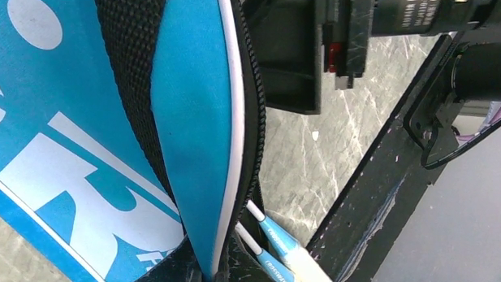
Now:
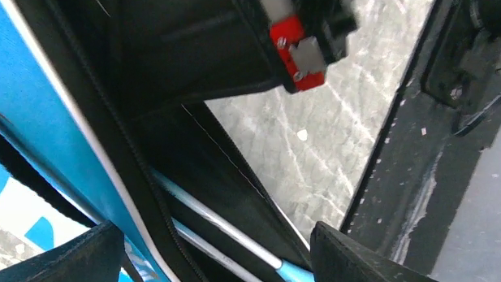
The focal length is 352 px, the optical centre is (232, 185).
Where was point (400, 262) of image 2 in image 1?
[355, 264]
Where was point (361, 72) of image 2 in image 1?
[368, 96]
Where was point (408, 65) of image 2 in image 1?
[399, 102]
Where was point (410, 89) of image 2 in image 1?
[396, 121]
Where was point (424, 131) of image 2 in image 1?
[397, 158]
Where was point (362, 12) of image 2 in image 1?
[381, 47]
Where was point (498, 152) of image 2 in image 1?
[437, 189]
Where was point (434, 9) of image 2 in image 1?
[424, 64]
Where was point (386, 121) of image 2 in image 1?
[374, 142]
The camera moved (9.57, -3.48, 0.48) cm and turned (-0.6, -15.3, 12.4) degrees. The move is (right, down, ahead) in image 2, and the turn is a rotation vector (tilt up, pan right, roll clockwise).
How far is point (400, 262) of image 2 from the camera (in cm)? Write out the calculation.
Match in image 1: (355, 264)
Lens distortion: small
With the camera's turn undone = (355, 264) rotated by (0.6, 15.3, -12.4) degrees = (490, 228)
Shift in x = 490 - 400 = 90 px
Pixels from centre = 490 - 232 = 258 px
Depth = (focal length * move right - pixels from centre * move ahead) / shift = (352 * 9.57 - 258 * 0.48) / 90 = (3368.64 - 123.84) / 90 = 3244.8 / 90 = 36.1 cm
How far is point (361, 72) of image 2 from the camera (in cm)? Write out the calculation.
Match in image 1: (368, 96)
Lens distortion: small
With the camera's turn undone = (368, 96) rotated by (0.6, 15.3, -12.4) degrees = (463, 36)
Shift in x = 463 - 361 = 102 px
Pixels from centre = 463 - 232 = 231 px
Depth = (focal length * move right - pixels from centre * move ahead) / shift = (352 * 9.57 - 231 * 0.48) / 102 = (3368.64 - 110.88) / 102 = 3257.76 / 102 = 31.9 cm
